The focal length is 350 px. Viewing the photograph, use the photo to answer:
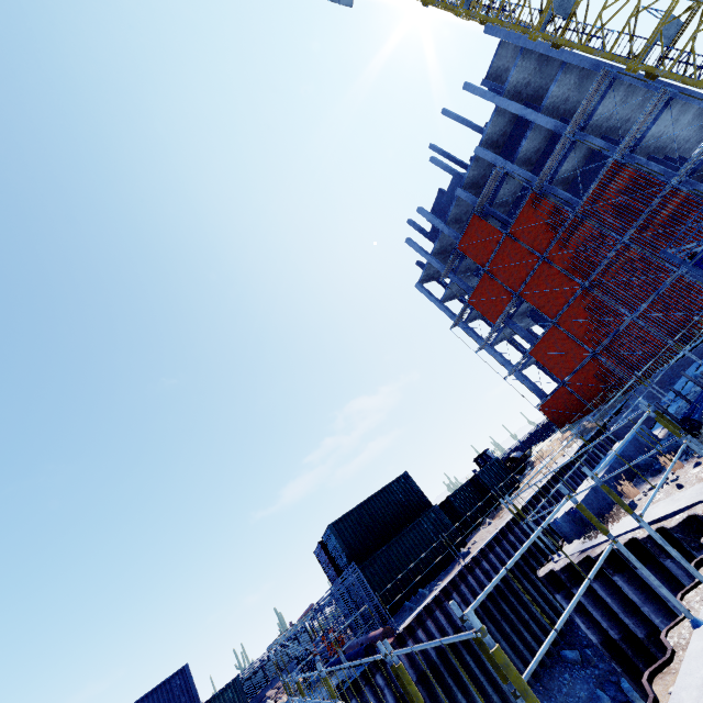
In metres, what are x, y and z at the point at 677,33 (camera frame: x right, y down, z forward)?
(13.65, -13.32, 14.73)

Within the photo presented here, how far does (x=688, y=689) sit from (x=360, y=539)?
18475mm

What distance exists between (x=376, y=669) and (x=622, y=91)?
3846 cm

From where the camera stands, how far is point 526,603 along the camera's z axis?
46.4 feet

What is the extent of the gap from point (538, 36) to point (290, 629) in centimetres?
3271

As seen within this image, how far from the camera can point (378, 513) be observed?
20.4 m

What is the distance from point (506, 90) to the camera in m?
30.4

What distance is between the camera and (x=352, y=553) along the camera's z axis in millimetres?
18688

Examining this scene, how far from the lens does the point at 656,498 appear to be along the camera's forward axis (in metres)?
6.09

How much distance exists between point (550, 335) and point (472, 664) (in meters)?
26.3

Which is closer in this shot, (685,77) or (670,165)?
(685,77)

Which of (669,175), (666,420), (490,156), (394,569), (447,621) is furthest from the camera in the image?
(490,156)

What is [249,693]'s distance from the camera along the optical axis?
2555cm

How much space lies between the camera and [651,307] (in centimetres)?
2705

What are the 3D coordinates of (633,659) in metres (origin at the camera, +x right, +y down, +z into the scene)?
(4.73, 5.18, 5.91)

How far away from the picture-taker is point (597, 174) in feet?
98.9

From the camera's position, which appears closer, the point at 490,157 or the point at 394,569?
the point at 394,569

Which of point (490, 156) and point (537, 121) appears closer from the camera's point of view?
point (537, 121)

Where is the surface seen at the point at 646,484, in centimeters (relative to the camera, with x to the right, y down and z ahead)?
(588, 266, 701)

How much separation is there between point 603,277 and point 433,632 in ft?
87.5

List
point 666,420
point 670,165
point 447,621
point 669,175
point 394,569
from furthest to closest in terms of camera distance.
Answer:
point 670,165, point 669,175, point 394,569, point 447,621, point 666,420

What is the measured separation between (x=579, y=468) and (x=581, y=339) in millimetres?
13916

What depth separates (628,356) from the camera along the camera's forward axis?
2919 cm
